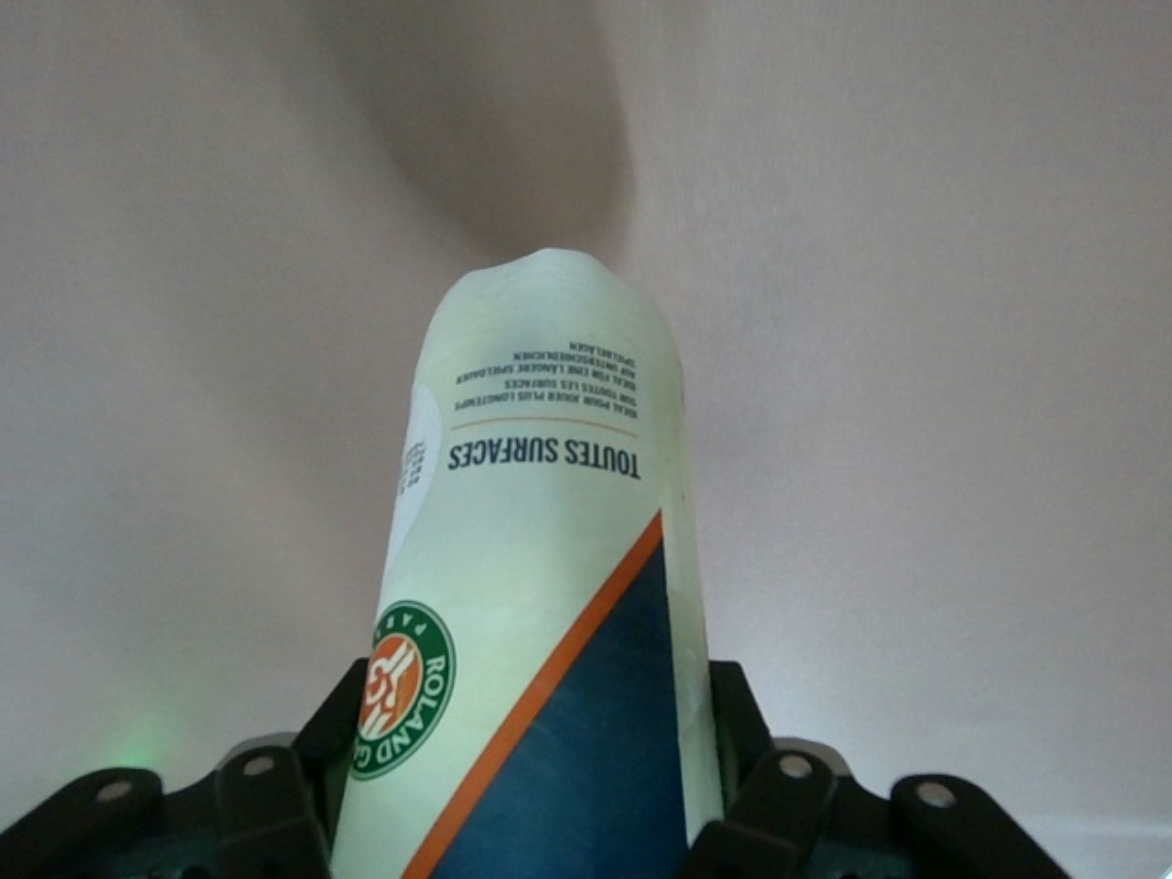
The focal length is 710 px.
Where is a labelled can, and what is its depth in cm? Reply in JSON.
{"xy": [535, 742], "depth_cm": 11.1}
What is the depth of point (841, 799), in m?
0.109
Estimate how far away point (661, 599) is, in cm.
12.9
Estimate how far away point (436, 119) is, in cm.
22.3
